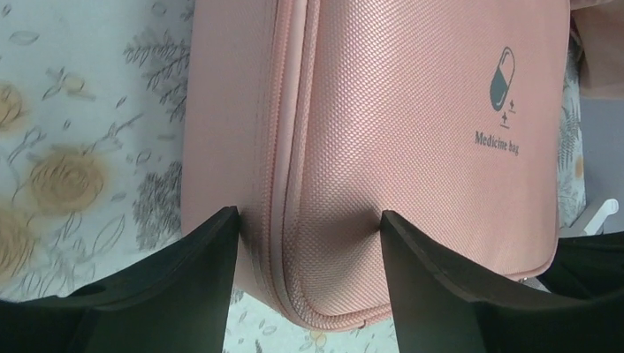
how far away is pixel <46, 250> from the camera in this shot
Its depth is about 16 centimetres.
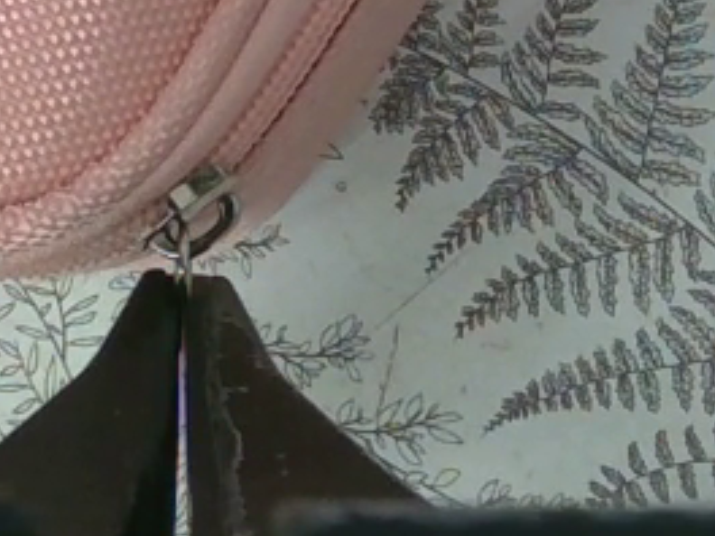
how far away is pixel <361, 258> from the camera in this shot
Its depth is about 22 centimetres.
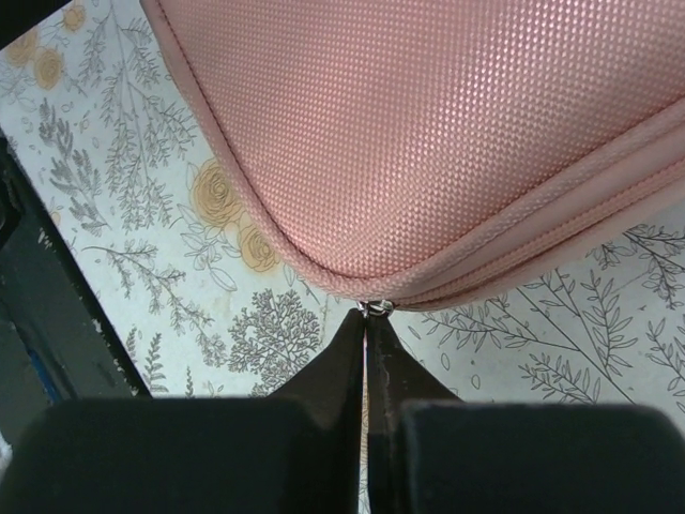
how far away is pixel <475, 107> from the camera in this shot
Its depth is about 10 centimetres.
